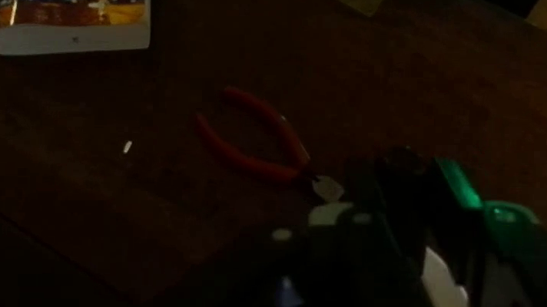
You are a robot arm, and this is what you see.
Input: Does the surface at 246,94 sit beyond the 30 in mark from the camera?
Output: Nope.
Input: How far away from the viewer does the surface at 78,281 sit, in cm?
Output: Close to 34.2 cm.
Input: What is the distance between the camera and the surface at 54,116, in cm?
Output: Depth: 38.6 cm.
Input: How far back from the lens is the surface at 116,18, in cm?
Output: 38.7 cm or so.
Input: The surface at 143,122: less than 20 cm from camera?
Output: Nope.
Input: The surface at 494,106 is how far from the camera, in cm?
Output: 38.9 cm.
